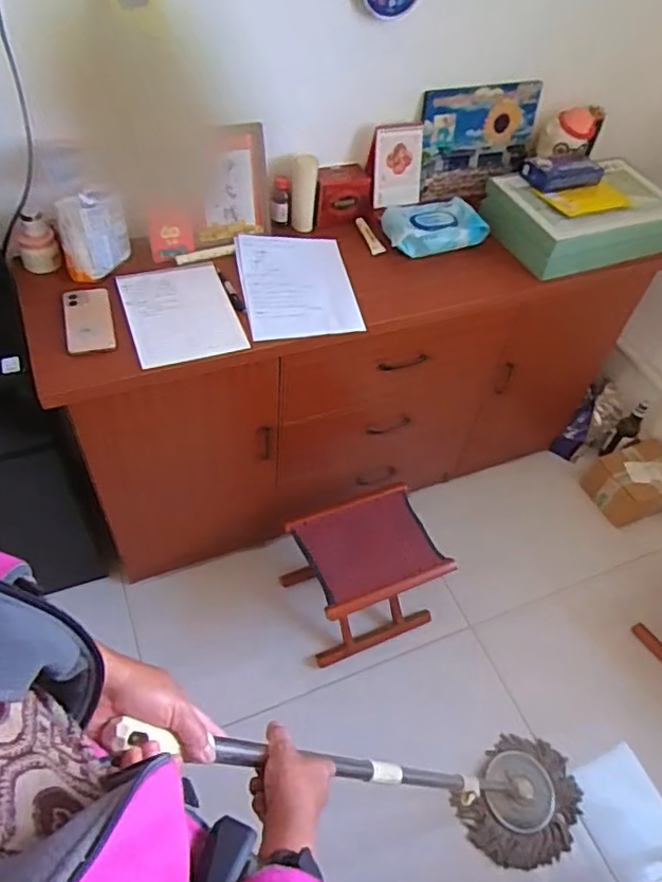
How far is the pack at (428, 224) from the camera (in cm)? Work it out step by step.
Endpoints: (385, 237), (485, 222)
True span ≈ 21.4 cm
Apparent span = √((485 − 385)² + (237 − 222)²) = 101 px
Focal length ≈ 620 px
Depth = focal length × true span / apparent span = 620 × 21.4 / 101 = 131.4 cm
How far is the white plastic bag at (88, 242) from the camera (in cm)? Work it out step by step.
Endpoints: (82, 191), (101, 280)
True span ≈ 16.1 cm
Apparent span = √((101 − 82)² + (280 − 191)²) = 91 px
Depth = focal length × true span / apparent span = 620 × 16.1 / 91 = 109.7 cm
